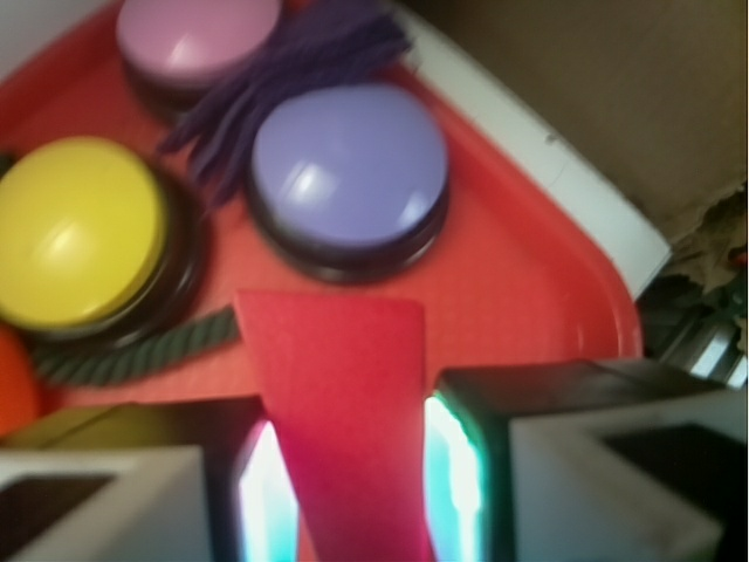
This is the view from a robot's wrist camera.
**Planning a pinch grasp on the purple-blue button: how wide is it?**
0.07 metres.

